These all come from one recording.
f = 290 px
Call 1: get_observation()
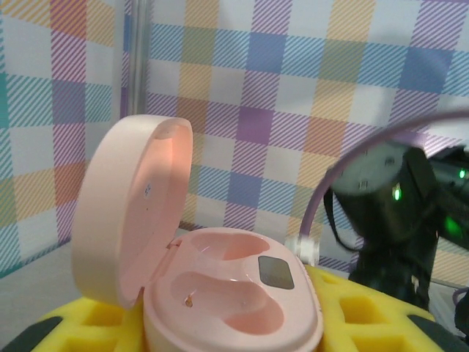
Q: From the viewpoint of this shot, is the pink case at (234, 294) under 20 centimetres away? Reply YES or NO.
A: YES
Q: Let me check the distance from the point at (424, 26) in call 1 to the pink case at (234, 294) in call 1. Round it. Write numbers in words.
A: seventy-six centimetres
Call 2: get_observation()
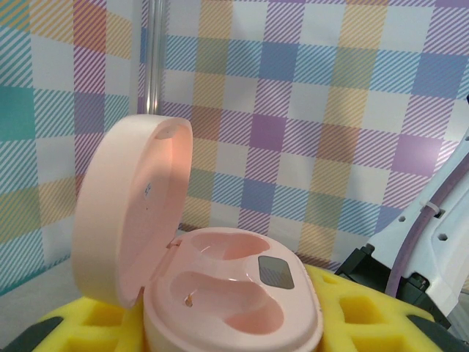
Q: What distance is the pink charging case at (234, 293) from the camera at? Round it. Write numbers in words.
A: seven centimetres
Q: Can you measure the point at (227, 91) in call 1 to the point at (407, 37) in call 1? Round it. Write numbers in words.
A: forty-two centimetres
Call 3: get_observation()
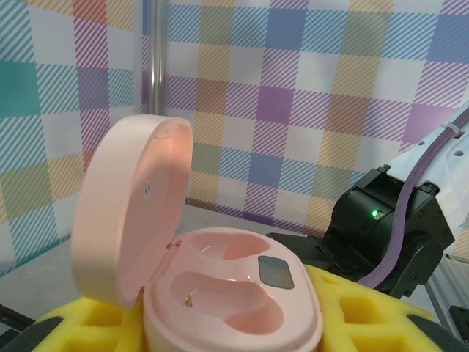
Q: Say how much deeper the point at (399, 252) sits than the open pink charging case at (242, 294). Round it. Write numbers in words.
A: fourteen centimetres
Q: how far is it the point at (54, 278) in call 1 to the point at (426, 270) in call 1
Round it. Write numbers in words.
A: fifty-six centimetres
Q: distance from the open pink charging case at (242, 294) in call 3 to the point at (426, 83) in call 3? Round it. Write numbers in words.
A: seventy-three centimetres
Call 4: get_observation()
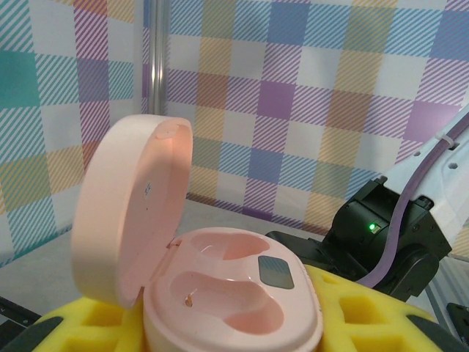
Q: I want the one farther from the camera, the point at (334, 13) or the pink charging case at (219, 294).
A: the point at (334, 13)
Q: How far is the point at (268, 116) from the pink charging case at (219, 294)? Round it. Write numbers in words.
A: seventy-one centimetres
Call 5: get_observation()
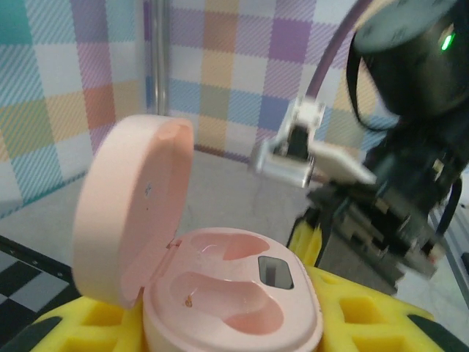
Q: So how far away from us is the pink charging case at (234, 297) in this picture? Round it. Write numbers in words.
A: seven centimetres
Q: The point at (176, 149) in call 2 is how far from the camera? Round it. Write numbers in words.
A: nine centimetres
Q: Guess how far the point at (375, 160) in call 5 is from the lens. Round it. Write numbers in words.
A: twenty-one centimetres
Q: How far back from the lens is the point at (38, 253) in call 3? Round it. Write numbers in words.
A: fifty-seven centimetres
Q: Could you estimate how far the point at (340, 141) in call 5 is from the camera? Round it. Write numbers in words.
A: seventy-two centimetres
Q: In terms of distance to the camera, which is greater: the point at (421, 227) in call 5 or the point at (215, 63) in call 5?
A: the point at (215, 63) in call 5
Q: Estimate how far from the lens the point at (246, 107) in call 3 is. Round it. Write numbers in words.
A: seventy-six centimetres
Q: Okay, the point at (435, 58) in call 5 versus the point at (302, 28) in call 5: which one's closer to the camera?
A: the point at (435, 58) in call 5
